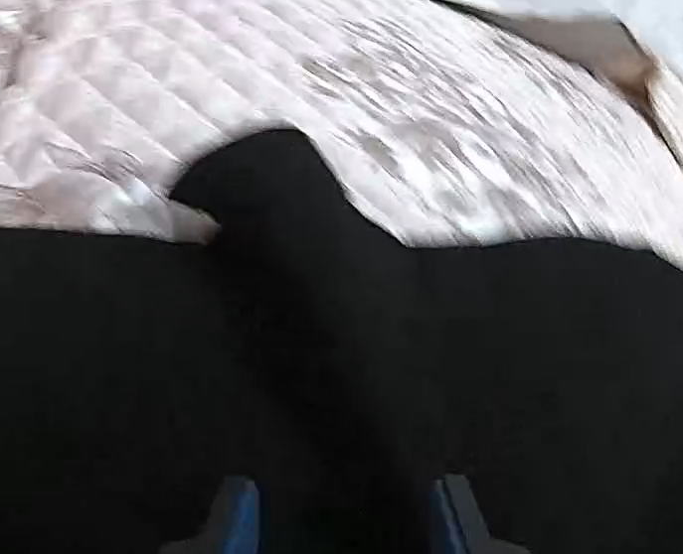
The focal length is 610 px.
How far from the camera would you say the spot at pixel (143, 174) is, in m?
0.219 meters or so.

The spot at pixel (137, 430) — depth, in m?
Maybe 0.145 meters.

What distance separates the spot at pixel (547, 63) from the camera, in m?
Approximately 0.540 meters.

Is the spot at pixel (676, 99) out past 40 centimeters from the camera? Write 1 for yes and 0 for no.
1

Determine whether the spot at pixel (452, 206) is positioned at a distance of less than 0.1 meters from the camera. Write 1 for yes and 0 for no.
0

